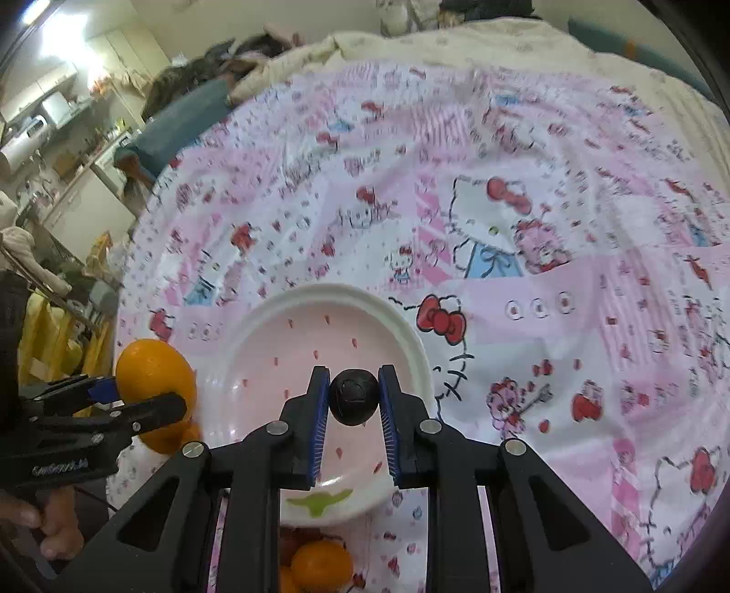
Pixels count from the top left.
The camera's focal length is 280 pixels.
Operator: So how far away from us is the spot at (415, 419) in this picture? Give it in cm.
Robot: 8.4
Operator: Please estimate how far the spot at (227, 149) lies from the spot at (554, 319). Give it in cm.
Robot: 56.1
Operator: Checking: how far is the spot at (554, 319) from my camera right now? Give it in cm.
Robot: 17.3
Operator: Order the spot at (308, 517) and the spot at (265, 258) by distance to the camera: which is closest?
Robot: spot at (308, 517)
